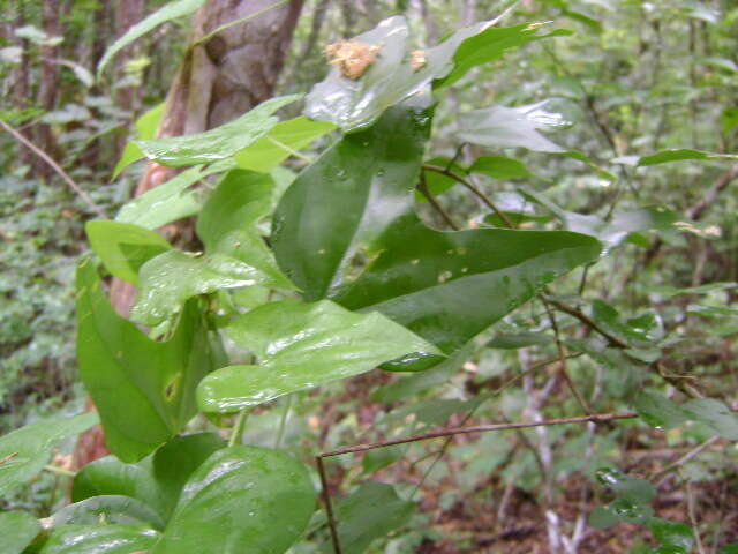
Along the camera's viewing axis, the brown dried leaf fragment at (352,57) is 27.0 cm out.
Measured from the camera, the heart-shaped leaf at (303,351) is 21.5 cm away.
The physical width of the bare twig at (473,191) comes out to 0.2 cm.
The real width of the brown dried leaf fragment at (352,57) is roughly 1.3 cm.
